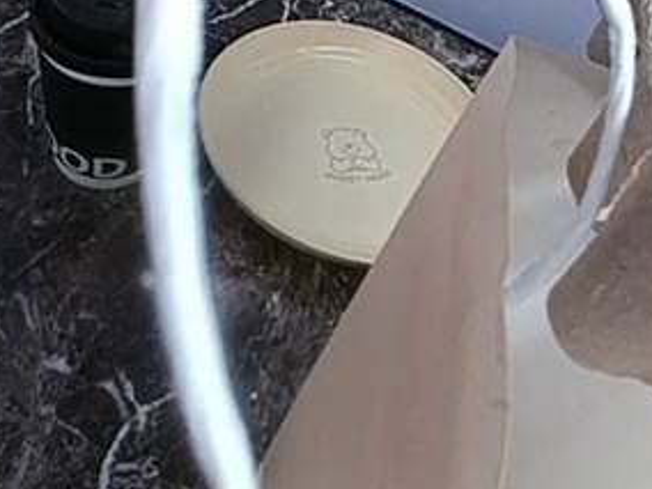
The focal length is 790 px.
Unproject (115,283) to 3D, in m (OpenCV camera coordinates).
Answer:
(-0.111, 0.019, 0.407)

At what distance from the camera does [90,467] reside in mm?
349

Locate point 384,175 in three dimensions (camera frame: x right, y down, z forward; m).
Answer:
(0.037, -0.044, 0.496)

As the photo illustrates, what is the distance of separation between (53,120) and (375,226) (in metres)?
0.20

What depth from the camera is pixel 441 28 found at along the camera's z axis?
0.62 meters

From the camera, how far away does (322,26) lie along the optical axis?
53.2 cm

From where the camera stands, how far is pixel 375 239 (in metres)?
0.46

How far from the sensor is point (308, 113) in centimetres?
50.6

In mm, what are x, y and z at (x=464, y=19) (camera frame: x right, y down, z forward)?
(121, -202, 679)

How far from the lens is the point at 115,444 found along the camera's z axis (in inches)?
14.09

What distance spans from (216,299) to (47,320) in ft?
0.30

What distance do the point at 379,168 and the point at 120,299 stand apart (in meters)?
0.19

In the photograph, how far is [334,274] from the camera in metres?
0.45

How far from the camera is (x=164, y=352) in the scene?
39.2 cm

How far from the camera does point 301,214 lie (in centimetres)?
45.7
